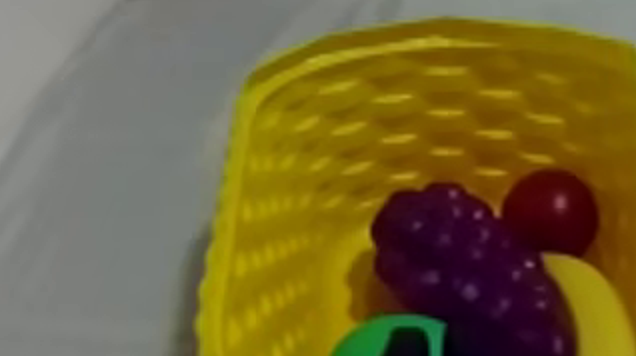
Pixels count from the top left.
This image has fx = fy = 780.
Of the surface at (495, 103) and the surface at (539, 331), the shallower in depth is the surface at (539, 331).
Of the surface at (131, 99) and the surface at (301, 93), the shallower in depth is the surface at (301, 93).
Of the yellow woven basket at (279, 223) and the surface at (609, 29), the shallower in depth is the yellow woven basket at (279, 223).
